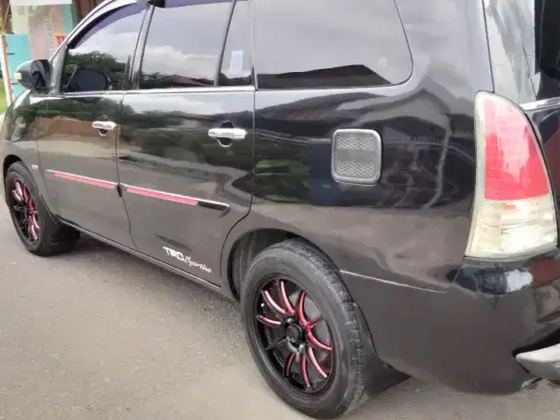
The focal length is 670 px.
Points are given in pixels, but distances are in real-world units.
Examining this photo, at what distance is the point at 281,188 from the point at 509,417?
1.37 m

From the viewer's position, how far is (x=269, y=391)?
3.10 meters

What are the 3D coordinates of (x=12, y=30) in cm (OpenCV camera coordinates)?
(-622, -419, 1573)

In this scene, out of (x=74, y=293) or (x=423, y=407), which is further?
(x=74, y=293)

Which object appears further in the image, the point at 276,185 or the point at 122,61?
the point at 122,61

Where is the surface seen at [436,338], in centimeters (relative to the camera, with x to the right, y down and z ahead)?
(52, 43, 223)

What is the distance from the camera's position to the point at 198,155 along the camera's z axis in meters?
3.05

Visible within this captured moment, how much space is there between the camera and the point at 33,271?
4.80 metres

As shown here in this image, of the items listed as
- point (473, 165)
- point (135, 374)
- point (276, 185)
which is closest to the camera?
point (473, 165)

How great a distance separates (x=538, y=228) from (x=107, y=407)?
6.72 ft

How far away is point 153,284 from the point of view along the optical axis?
174 inches

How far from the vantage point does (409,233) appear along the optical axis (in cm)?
222

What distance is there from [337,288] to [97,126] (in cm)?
191

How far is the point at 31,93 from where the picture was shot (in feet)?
15.2

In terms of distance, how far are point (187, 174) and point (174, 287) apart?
1.40 m

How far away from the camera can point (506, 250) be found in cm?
203

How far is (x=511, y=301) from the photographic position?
202cm

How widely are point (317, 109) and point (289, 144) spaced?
187 millimetres

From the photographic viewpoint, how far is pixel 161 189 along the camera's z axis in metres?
3.34

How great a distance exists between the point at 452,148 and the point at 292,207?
0.75 m

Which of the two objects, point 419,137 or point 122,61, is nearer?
point 419,137

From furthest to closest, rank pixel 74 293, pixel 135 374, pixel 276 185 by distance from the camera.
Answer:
1. pixel 74 293
2. pixel 135 374
3. pixel 276 185

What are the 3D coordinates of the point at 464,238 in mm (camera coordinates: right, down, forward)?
(579, 90, 2088)
